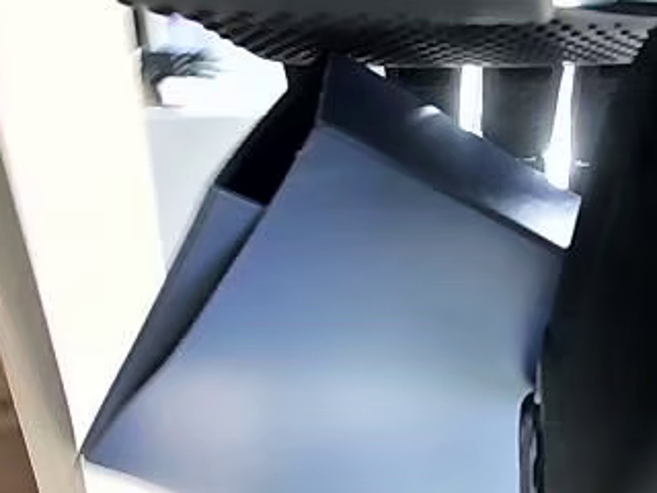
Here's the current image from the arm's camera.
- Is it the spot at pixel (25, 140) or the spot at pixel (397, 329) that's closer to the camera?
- the spot at pixel (397, 329)
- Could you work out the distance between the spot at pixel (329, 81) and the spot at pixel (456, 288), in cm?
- roughly 3.7cm
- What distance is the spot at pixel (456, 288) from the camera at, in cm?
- roughly 9.5cm
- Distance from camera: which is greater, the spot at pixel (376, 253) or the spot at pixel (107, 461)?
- the spot at pixel (107, 461)
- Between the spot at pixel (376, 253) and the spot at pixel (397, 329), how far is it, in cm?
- roughly 1.6cm
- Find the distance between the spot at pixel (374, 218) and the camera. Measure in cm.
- roughly 9.0cm
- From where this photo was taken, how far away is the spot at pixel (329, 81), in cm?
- roughly 8.7cm
